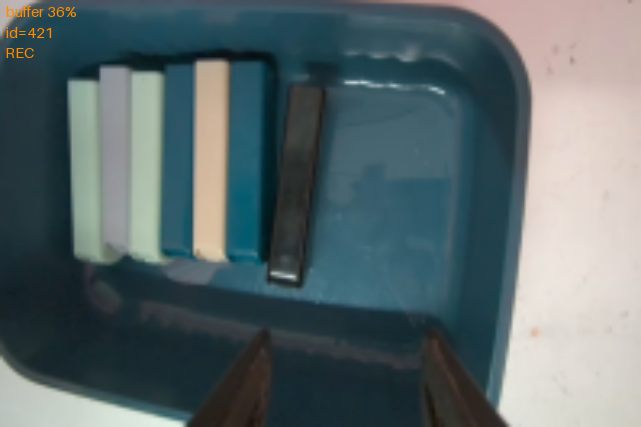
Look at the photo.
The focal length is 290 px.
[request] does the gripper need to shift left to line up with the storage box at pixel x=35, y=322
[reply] yes
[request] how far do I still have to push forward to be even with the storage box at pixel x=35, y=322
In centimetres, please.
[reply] 10 cm
